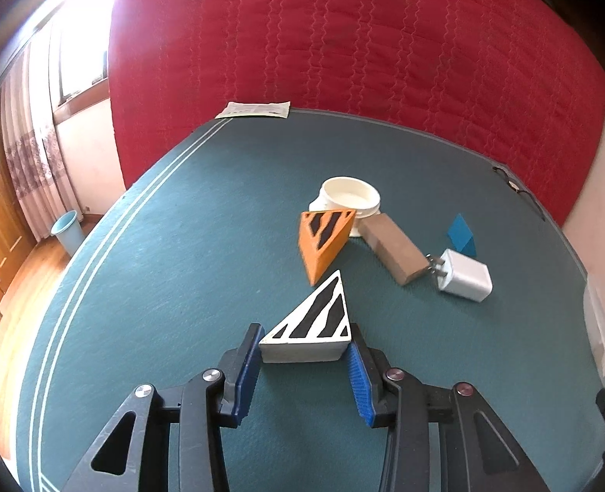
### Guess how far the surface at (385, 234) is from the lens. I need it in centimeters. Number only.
17.5

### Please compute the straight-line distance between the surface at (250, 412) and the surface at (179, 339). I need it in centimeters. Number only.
5.9

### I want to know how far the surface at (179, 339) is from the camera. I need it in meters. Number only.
0.120

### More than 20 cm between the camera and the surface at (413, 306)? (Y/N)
N

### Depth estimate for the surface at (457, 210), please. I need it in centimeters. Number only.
24.8

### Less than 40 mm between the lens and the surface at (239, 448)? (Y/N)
N

